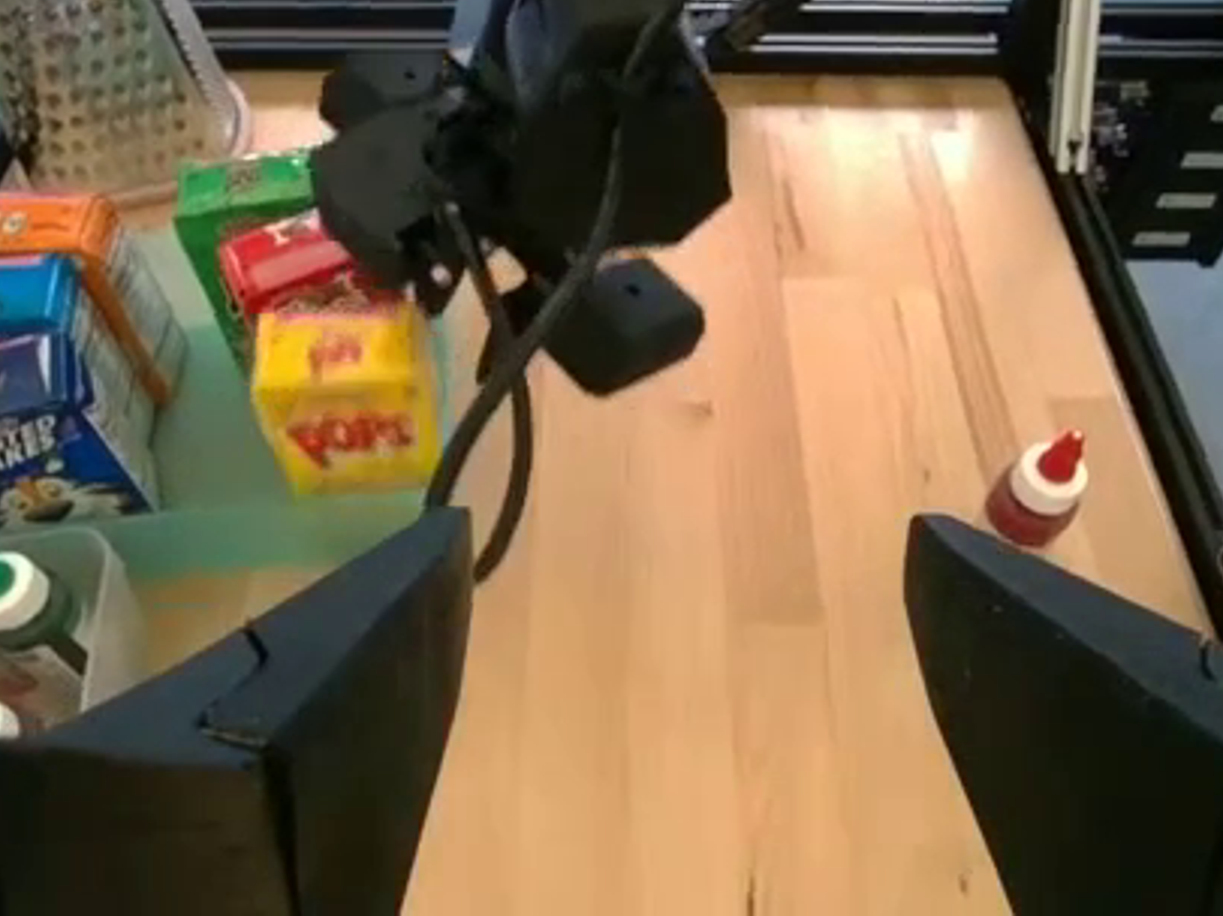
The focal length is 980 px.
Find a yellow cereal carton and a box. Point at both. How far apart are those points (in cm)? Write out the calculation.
Yellow cereal carton: pixel (341, 363), depth ≈ 40.8 cm
Box: pixel (7, 224), depth ≈ 45.6 cm
Gap in the image plane ≈ 18.3 cm
Depth gap = 45.6 - 40.8 = 4.8 cm
Total distance = sqrt(gap in the image plane^2 + depth gap^2) = sqrt(18.3^2 + 4.8^2) = 18.9 cm
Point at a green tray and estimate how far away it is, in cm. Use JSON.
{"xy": [230, 525], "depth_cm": 44.9}
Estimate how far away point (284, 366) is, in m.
0.409
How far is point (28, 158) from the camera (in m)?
0.615
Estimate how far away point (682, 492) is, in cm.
51.2
